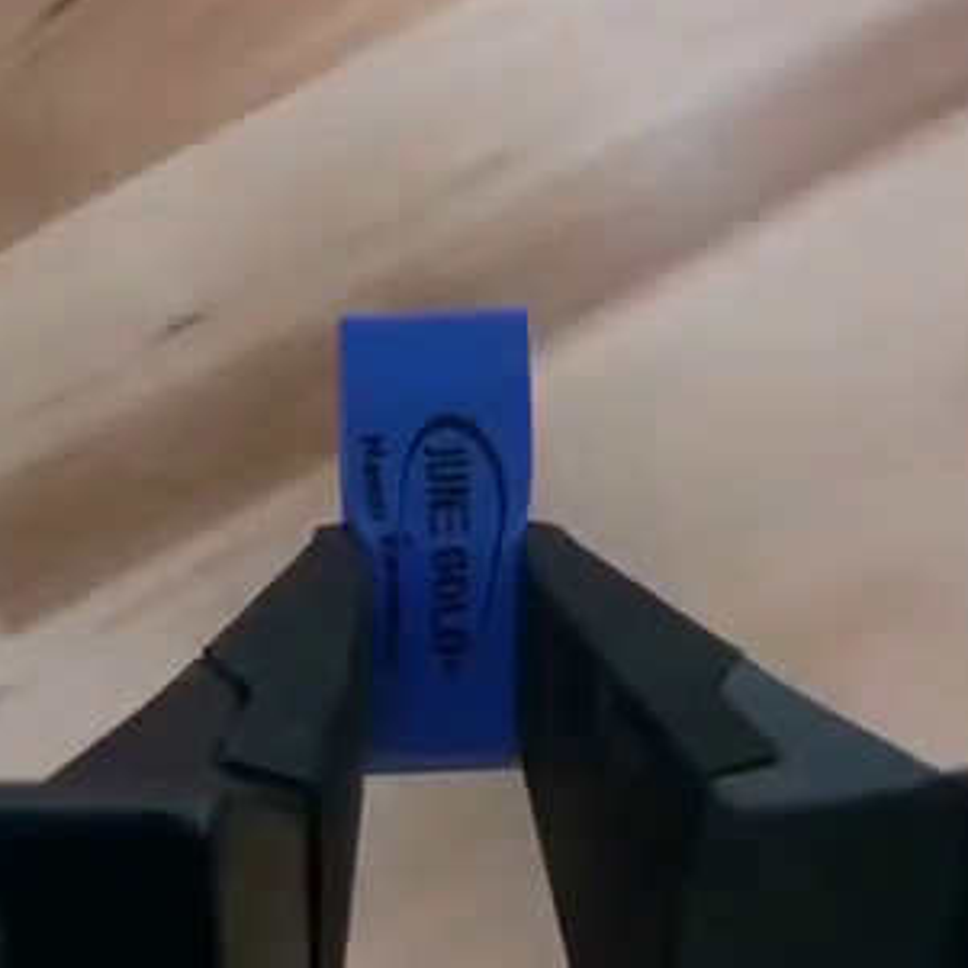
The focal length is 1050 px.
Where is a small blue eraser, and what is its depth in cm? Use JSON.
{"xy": [435, 467], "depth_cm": 9.7}
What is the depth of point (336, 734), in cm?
6.6
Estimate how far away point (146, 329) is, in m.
0.13
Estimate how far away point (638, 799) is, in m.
0.07
